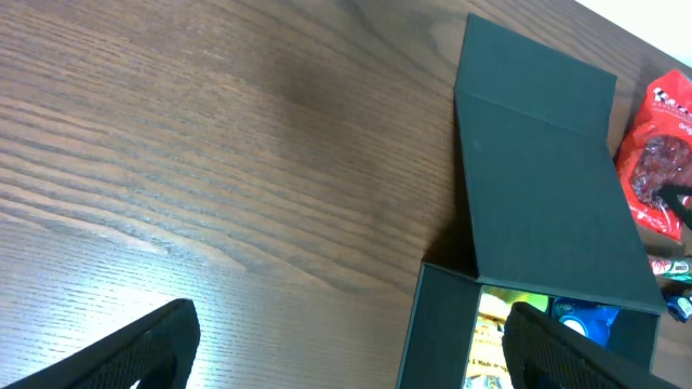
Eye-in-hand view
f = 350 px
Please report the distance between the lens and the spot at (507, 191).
29.3 centimeters

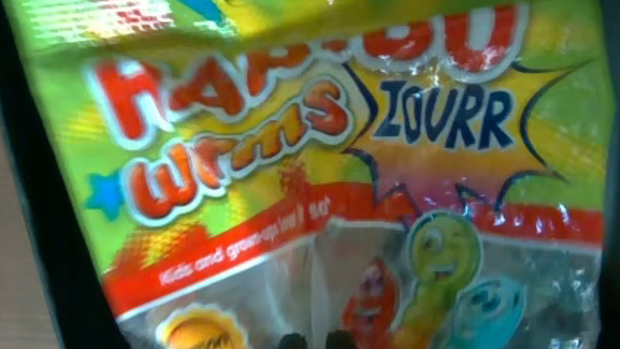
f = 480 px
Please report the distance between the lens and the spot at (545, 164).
17.0 centimeters

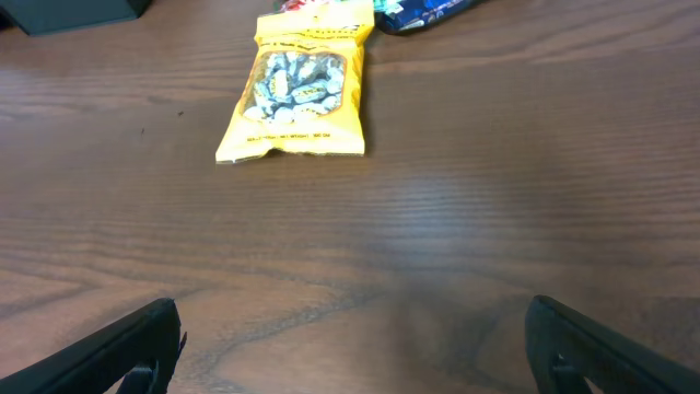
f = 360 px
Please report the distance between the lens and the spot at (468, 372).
16.9 centimeters

